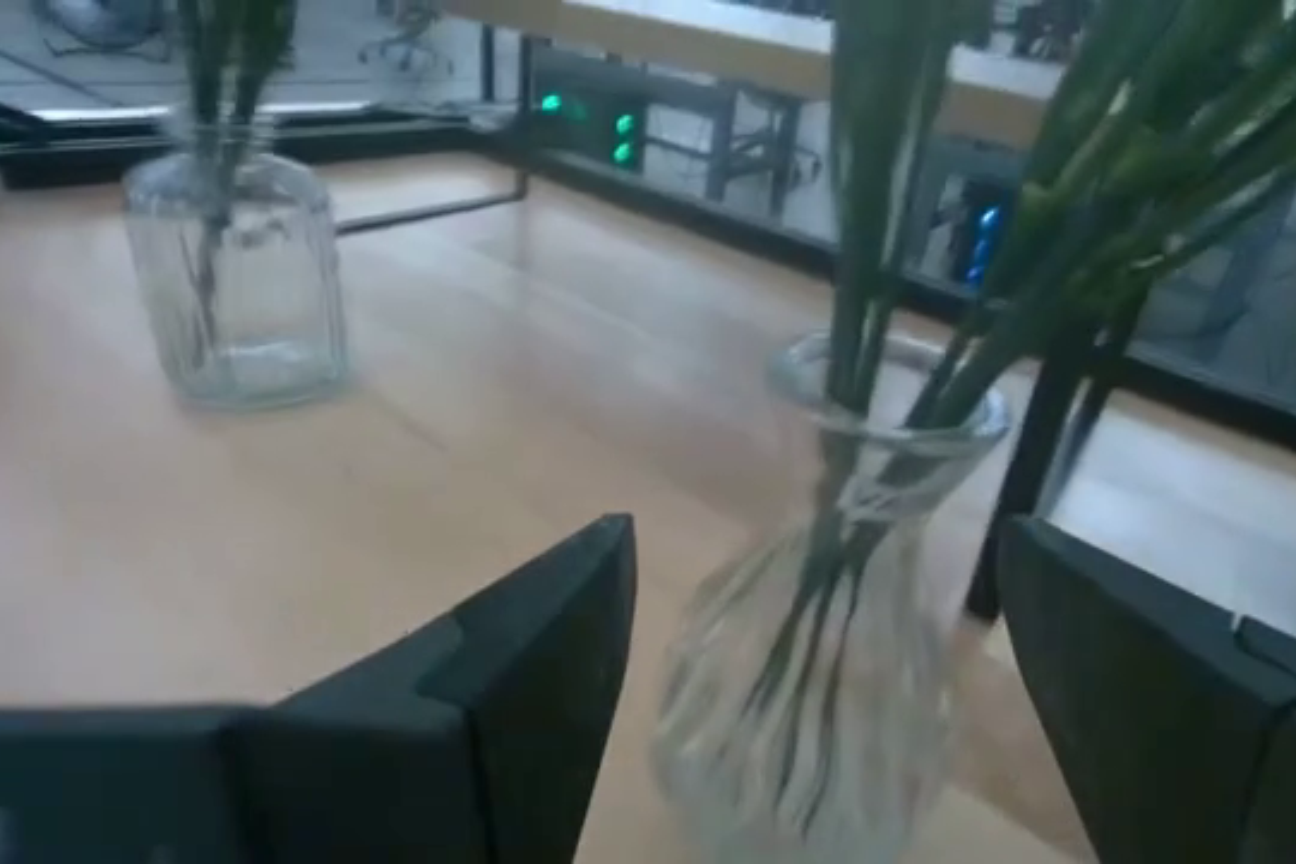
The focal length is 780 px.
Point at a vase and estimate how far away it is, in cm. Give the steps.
Location: (229, 205)
Edge pixels: (221, 128), (248, 405)
Span in pixels = √((248 - 221)² + (405 - 128)²) = 278 px
True span ≈ 9.5 cm
Distance from the camera = focal length × true span / span in pixels = 780 × 9.5 / 278 = 26.7 cm
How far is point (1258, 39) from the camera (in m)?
0.092
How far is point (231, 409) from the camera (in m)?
0.280
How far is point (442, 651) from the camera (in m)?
0.066
